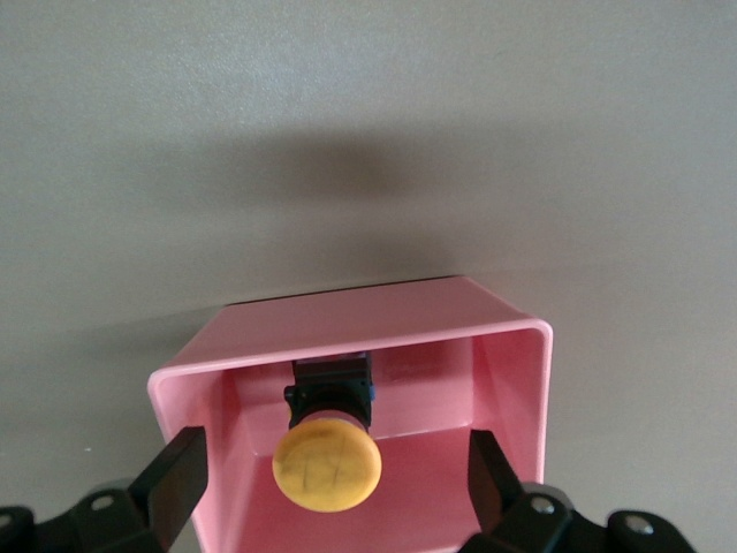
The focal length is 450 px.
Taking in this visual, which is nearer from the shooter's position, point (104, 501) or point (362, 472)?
point (104, 501)

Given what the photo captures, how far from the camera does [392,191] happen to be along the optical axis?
208mm

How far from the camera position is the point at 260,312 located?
20.3 centimetres

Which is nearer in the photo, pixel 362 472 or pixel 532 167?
pixel 362 472

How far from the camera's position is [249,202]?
0.203 m

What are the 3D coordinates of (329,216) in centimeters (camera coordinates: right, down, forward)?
(-1.9, -2.9, 20.9)

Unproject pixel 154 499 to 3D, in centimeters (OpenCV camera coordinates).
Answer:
(-5.6, 5.7, 11.3)

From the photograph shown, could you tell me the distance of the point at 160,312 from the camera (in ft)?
0.705

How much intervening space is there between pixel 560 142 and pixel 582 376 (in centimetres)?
13.3

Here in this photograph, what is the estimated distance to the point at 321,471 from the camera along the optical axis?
0.155m

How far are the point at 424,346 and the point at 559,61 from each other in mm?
149

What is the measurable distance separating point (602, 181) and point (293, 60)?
15.6 cm

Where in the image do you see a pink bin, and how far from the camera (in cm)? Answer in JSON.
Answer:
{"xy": [506, 346], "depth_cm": 19.7}

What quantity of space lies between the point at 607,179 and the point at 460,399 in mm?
138

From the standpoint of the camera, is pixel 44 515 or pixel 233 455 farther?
pixel 44 515

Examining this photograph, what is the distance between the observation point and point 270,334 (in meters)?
0.173

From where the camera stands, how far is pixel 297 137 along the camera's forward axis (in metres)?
0.196

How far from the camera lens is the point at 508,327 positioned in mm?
160

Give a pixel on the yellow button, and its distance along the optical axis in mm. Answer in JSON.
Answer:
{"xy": [327, 462], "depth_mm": 154}
